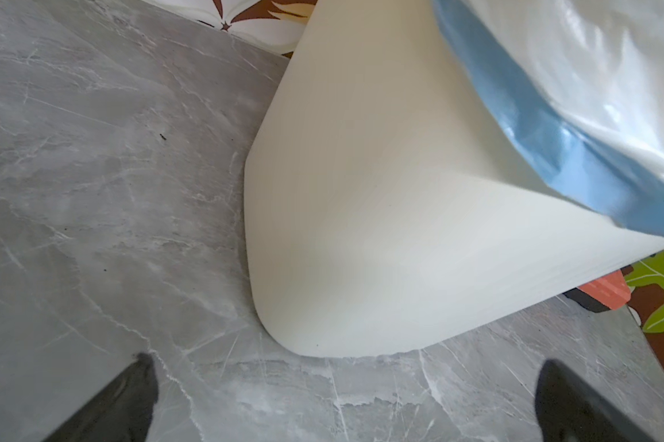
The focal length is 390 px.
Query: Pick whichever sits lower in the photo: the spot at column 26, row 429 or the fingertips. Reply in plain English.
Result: The spot at column 26, row 429 is lower in the photo.
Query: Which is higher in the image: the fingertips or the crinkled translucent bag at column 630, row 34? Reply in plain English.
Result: In the image, the crinkled translucent bag at column 630, row 34 appears higher than the fingertips.
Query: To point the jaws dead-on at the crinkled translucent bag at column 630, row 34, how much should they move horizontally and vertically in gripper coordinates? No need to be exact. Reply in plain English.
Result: The alignment correction needed for the crinkled translucent bag at column 630, row 34 in gripper coordinates is 0.07 m to the right and 0.07 m up.
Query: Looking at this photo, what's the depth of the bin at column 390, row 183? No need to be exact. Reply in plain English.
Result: The bin at column 390, row 183 sits about 0.16 m away.
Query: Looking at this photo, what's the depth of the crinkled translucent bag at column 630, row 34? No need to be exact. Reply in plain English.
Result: The crinkled translucent bag at column 630, row 34 sits about 0.09 m away.
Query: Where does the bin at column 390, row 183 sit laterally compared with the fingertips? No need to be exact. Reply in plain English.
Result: Should be 0.02 m to the right.
